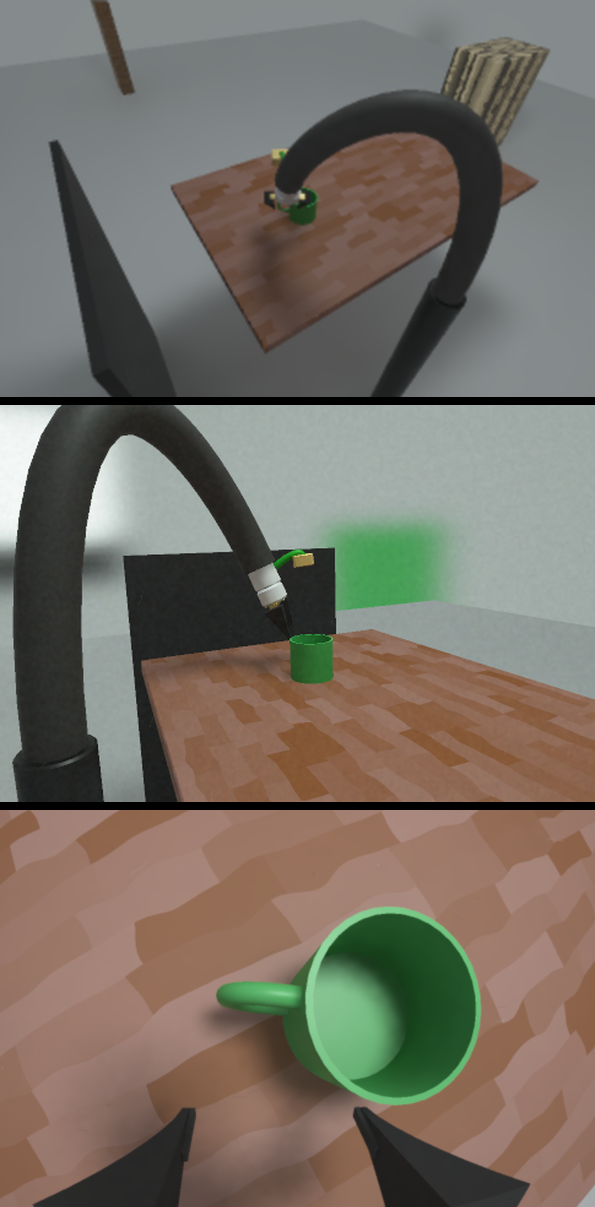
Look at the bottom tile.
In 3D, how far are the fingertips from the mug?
107 mm
